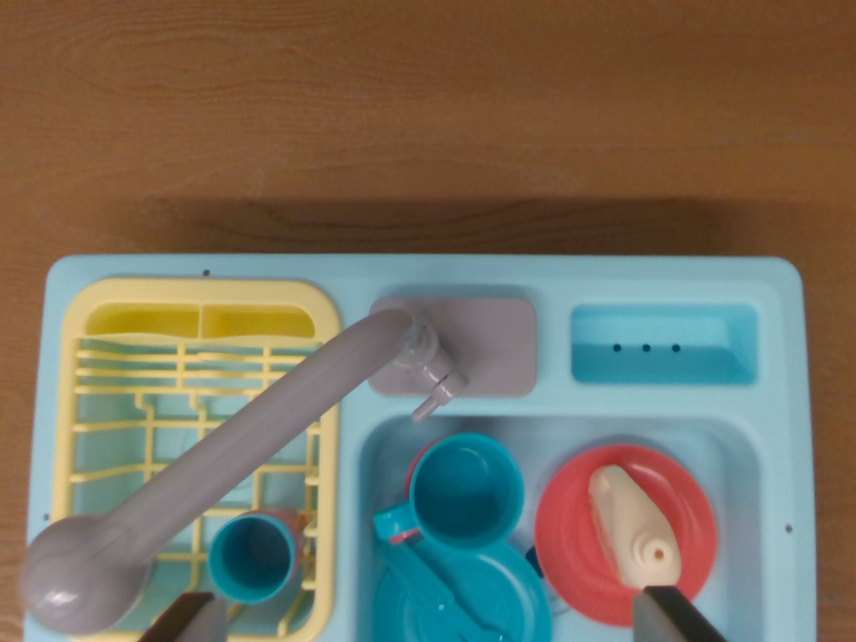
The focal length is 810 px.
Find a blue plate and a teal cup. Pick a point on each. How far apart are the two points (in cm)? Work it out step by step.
Blue plate: pixel (495, 582), depth ≈ 45.7 cm
Teal cup: pixel (464, 488), depth ≈ 45.0 cm
Offset across the image ≈ 5.6 cm
Depth offset = 45.7 − 45.0 = 0.7 cm
Total distance = √(offset across the image² + depth offset²) = √(5.6² + 0.7²) = 5.6 cm
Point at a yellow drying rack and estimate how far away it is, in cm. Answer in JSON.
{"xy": [143, 340], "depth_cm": 43.0}
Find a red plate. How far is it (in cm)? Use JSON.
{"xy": [575, 565], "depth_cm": 45.5}
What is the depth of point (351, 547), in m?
0.411
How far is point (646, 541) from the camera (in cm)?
36.5
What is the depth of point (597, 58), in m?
0.529
